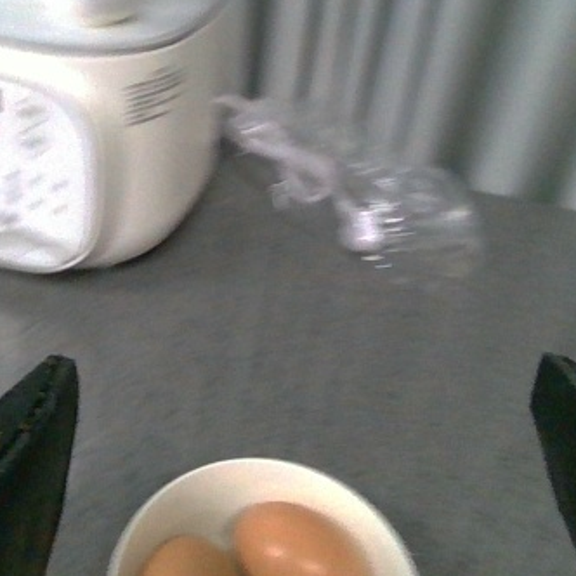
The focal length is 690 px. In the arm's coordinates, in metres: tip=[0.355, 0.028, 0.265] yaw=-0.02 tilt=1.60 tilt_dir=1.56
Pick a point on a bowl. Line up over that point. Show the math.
Bowl: at (136, 547)
Going straight down, the gripper lands: below the image
Gap right in the image ~ -0.034 m
Gap up in the image ~ 0.099 m
Image right, in the arm's axes = (cos(yaw), sin(yaw)) = (cos(-0.02), sin(-0.02)) = (1.000, -0.020)
Image up, in the arm's axes = (-sin(yaw), cos(yaw)) = (0.020, 1.000)
Move = gap right * image right + gap up * image up = -0.034 * (1.000, -0.020) + 0.099 * (0.020, 1.000) = (-0.032, 0.100) m
Goal = tip + move = (0.355, 0.028) + (-0.032, 0.100) = (0.323, 0.128) m
Distance to move = sqrt((-0.032)**2 + 0.100**2) = 0.105 m
Lined up to begin with (within 0.02 m)? 0.105 >= 0.02, so no
